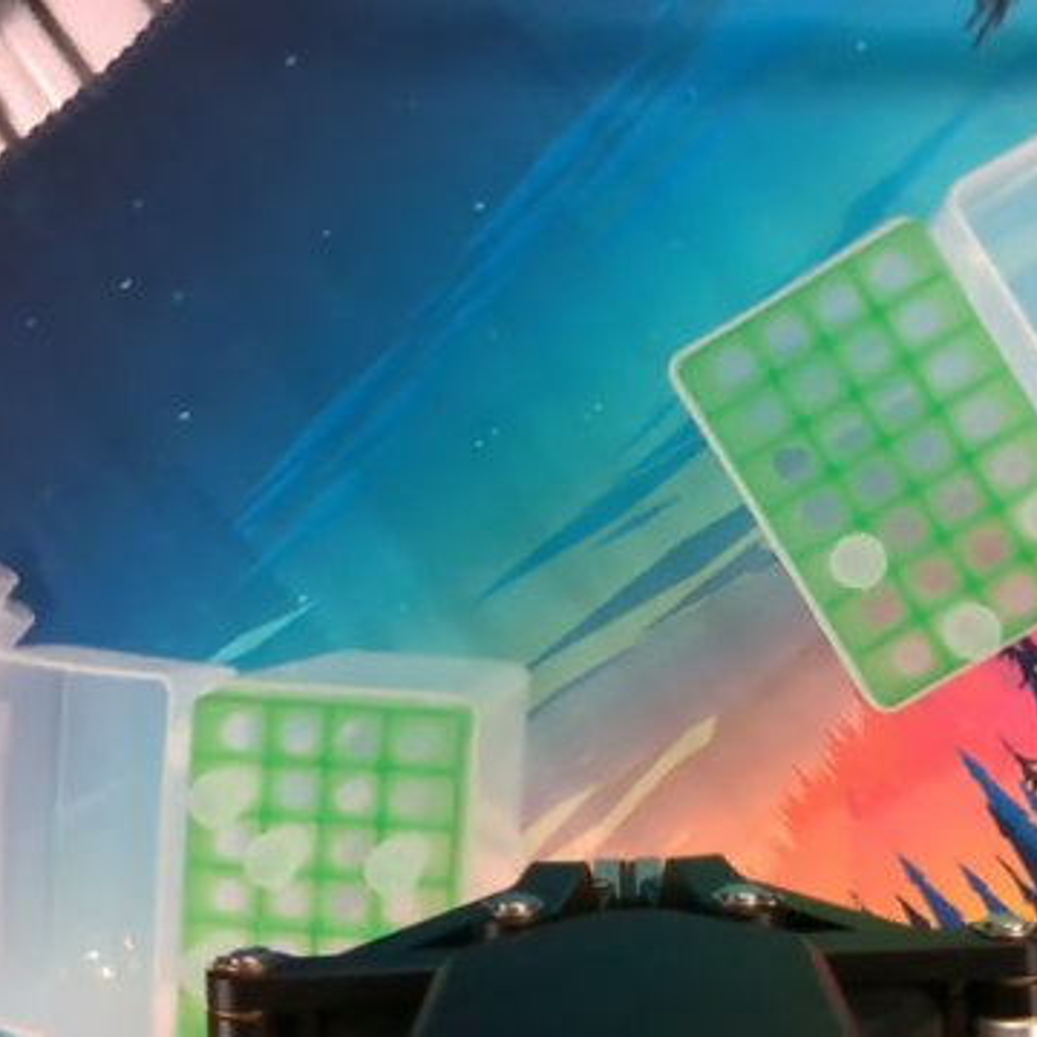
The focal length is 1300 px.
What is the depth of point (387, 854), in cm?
39.4
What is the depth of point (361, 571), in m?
0.530
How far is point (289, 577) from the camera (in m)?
0.532
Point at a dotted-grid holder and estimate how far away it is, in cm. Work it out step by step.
Position in the image: (326, 776)
Edge pixels: (187, 858), (457, 877)
Span in pixels = √((457 − 187)² + (877 − 858)²) = 271 px
True span ≈ 8.4 cm
Distance from the camera = focal length × true span / span in pixels = 1300 × 8.4 / 271 = 40.3 cm
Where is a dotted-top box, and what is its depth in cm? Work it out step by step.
Position in the image: (940, 537)
Edge pixels: (788, 289), (1007, 644)
Span in pixels = √((1007 − 788)² + (644 − 289)²) = 417 px
True span ≈ 12.2 cm
Distance from the camera = focal length × true span / span in pixels = 1300 × 12.2 / 417 = 38.0 cm
